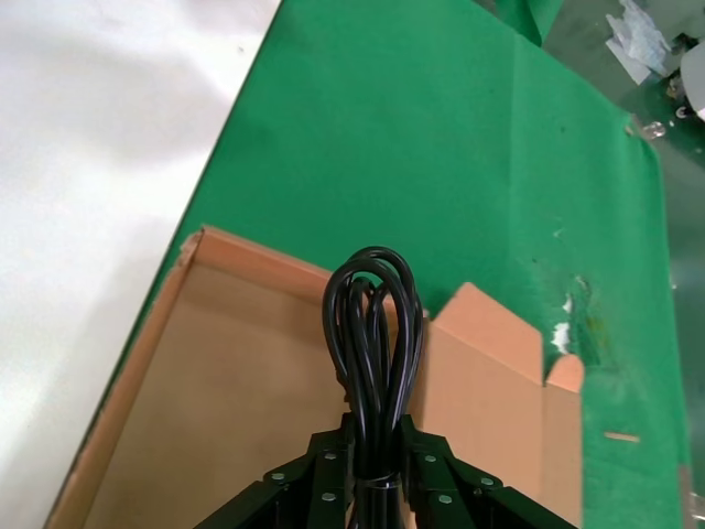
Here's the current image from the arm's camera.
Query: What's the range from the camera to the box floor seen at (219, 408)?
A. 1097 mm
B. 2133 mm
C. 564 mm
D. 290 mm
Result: D
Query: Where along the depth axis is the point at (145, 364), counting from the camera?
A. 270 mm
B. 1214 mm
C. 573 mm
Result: A
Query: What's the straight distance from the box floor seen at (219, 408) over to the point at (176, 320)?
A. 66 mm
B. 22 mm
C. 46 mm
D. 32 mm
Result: A
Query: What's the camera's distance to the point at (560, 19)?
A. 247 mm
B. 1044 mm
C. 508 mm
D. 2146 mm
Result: D
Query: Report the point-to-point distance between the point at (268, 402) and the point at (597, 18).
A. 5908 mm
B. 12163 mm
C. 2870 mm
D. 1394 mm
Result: C
